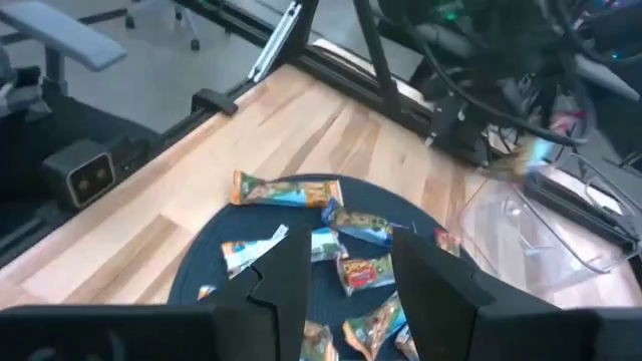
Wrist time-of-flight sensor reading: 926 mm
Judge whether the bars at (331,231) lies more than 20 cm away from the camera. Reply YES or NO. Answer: YES.
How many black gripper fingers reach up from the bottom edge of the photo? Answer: Two
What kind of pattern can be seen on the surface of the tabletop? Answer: It has a wood grain pattern with lighter and darker strips.
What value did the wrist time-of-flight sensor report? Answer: The wrist time-of-flight sensor reported 926 mm.
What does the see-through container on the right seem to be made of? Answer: Clear plastic
